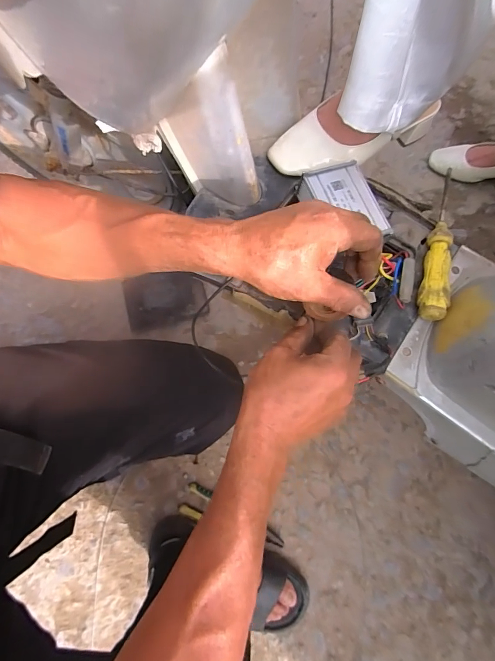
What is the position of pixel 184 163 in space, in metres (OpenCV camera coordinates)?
(-0.070, -0.186, 0.390)

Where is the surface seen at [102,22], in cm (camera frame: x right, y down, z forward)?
(-7.8, -16.5, 18.7)

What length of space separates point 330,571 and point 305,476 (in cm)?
16.6

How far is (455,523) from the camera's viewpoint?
2.113 feet

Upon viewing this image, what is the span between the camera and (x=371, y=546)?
63.8 centimetres

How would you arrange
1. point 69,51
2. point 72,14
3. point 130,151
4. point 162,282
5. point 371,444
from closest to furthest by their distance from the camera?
point 72,14
point 69,51
point 130,151
point 371,444
point 162,282

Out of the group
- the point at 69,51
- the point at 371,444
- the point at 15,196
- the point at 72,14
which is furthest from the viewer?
the point at 371,444

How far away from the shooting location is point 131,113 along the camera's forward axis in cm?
27.9

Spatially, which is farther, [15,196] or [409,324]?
[409,324]

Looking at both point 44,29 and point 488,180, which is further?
point 488,180

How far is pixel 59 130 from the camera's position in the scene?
0.44 m

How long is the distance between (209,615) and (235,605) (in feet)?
0.05

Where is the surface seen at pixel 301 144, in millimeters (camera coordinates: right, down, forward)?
(67, -230, 433)

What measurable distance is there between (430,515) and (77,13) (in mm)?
807

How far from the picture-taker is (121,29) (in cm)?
19.2

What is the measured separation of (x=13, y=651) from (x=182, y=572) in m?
0.23

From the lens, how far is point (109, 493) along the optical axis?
0.67m

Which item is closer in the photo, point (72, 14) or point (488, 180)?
point (72, 14)

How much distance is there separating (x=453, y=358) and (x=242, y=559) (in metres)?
0.27

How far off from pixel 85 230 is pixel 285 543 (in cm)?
63.0

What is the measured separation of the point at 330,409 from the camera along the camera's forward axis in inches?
11.29

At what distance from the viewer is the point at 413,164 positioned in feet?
2.62

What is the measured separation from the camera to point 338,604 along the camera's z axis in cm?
62.1
